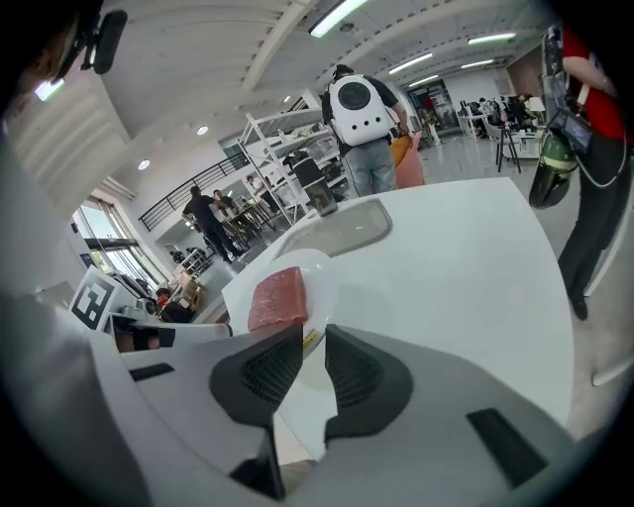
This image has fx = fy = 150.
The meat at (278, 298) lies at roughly 140mm from the camera.
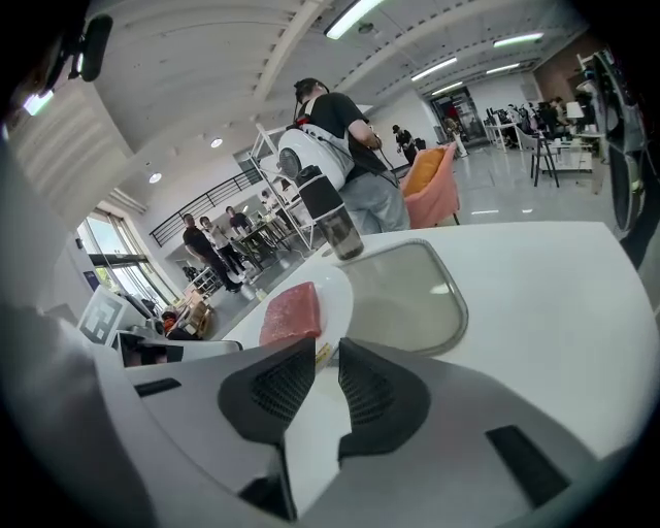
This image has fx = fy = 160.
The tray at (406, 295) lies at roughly 226mm from the camera.
